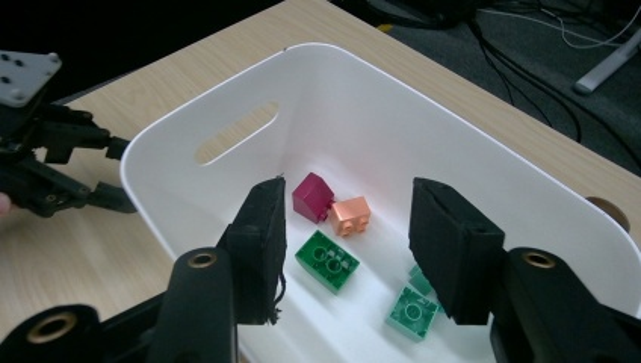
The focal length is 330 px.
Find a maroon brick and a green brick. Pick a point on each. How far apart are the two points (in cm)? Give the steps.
Maroon brick: at (313, 195), depth ~ 31.0 cm
Green brick: at (327, 259), depth ~ 28.5 cm
Offset across the image ~ 5.5 cm
Depth offset = 31.0 - 28.5 = 2.5 cm
Total distance = sqrt(offset across the image**2 + depth offset**2) = sqrt(5.5**2 + 2.5**2) = 6.0 cm
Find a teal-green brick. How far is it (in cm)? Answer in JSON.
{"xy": [411, 312], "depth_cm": 27.5}
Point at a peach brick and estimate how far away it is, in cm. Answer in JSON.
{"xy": [349, 217], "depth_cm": 29.5}
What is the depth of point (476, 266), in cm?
7.1
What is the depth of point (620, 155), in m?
1.24
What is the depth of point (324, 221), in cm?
32.8
